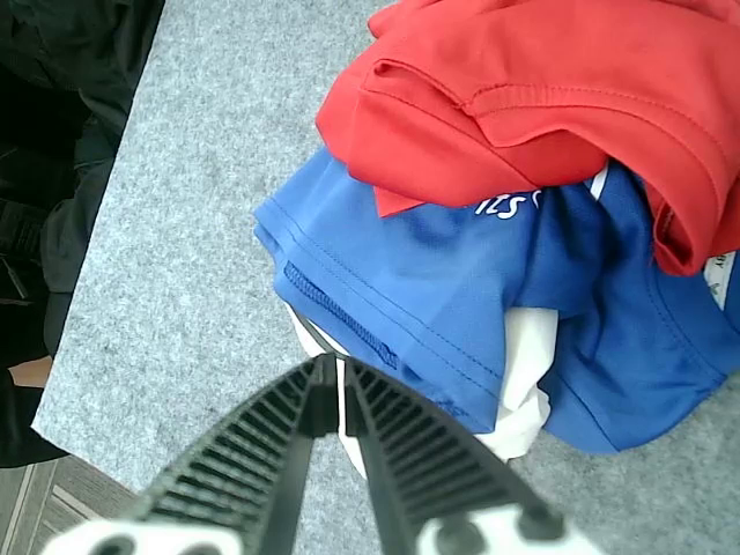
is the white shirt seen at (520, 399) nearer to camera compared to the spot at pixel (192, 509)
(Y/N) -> N
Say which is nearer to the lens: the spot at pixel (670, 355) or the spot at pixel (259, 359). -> spot at pixel (670, 355)
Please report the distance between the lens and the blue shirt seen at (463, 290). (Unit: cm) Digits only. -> 20.4
